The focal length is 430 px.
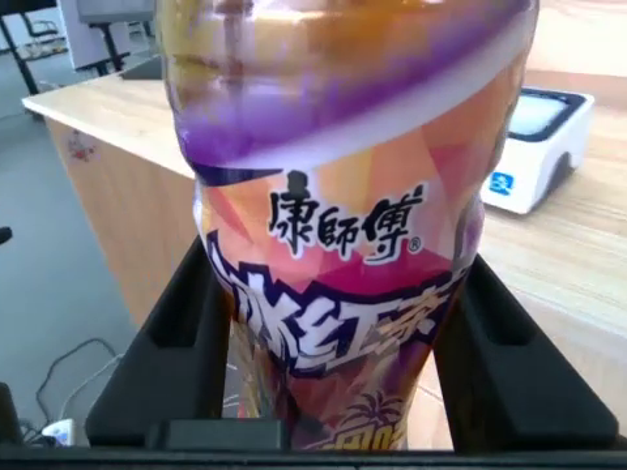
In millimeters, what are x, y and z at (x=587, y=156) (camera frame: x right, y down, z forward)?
(281, -81, 447)

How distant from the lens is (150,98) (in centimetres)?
85.5

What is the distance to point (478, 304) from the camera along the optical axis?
0.304 feet

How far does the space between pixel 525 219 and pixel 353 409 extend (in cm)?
33.6

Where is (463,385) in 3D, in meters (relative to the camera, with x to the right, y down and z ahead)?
(0.030, 0.030, 0.086)

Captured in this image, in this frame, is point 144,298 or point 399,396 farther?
point 144,298

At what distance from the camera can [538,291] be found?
1.025 feet

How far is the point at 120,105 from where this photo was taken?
2.776 ft

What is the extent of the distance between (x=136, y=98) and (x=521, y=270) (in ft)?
2.673

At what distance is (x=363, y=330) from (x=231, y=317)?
3.0 cm

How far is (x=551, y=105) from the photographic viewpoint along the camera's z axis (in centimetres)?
37.9

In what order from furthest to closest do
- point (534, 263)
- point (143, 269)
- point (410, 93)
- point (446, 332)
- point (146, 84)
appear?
point (143, 269) > point (146, 84) > point (534, 263) > point (446, 332) > point (410, 93)

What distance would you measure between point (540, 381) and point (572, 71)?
0.738 m

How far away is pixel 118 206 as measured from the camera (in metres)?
1.129

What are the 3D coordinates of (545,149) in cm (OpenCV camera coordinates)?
(17.9, -6.6, 33.5)

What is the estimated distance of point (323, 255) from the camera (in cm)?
7.1

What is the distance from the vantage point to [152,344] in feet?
0.256

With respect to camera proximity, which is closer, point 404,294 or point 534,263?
point 404,294

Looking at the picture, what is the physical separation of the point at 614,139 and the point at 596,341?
296 millimetres

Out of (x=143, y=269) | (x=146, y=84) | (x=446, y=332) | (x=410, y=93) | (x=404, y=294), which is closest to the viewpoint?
(x=410, y=93)

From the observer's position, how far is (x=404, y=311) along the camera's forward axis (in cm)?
8.1

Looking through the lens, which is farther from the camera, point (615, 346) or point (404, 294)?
point (615, 346)

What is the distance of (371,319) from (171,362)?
0.037 m
